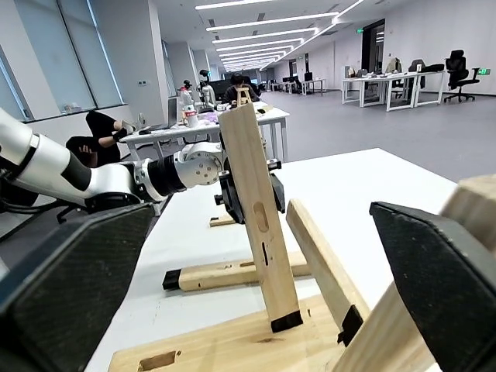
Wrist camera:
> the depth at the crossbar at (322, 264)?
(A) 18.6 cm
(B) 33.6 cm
A
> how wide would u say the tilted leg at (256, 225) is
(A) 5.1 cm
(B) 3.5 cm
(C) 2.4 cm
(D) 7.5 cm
B
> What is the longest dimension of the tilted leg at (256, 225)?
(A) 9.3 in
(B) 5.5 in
A
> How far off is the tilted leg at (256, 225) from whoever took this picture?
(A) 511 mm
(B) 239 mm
B
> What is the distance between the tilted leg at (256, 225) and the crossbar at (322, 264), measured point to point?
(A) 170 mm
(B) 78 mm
B
